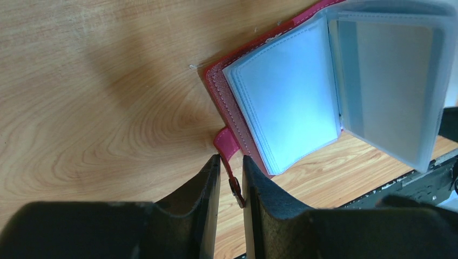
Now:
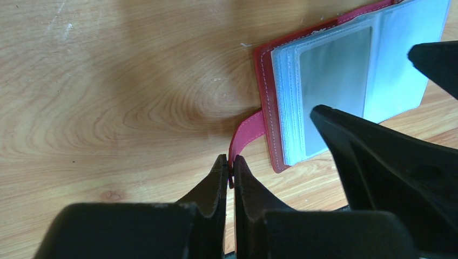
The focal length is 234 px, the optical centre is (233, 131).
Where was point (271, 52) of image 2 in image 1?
[223, 71]
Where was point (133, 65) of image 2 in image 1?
[79, 106]
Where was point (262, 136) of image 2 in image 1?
[239, 150]
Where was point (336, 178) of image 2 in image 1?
[330, 179]
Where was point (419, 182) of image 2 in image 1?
moved
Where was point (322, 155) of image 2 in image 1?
[310, 159]
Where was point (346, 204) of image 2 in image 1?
[348, 201]
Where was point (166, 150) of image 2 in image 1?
[135, 179]
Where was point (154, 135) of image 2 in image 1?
[118, 167]
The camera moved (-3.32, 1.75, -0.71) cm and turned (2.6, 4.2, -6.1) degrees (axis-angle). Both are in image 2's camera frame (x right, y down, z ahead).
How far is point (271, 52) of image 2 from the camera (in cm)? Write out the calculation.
In image 1: (223, 71)
Lens distortion: small
Corrected for the turn = (223, 71) rotated by (-2.6, -4.2, 6.1) degrees = (212, 80)
Shift in x = 212 - 271 = -59 px
Pixels from centre = 212 - 233 = -21 px
Depth = (focal length * move right - pixels from centre * move ahead) / shift = (234 * (-3.32) - (-21) * (-0.71)) / (-59) = (-776.88 - 14.91) / (-59) = -791.79 / (-59) = 13.4 cm
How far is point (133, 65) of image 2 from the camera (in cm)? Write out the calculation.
In image 1: (79, 106)
Lens distortion: small
Corrected for the turn = (79, 106) rotated by (-2.6, -4.2, 6.1) degrees = (57, 98)
Shift in x = 57 - 133 = -76 px
Pixels from centre = 57 - 233 = -176 px
Depth = (focal length * move right - pixels from centre * move ahead) / shift = (234 * (-3.32) - (-176) * (-0.71)) / (-76) = (-776.88 - 124.96) / (-76) = -901.84 / (-76) = 11.9 cm
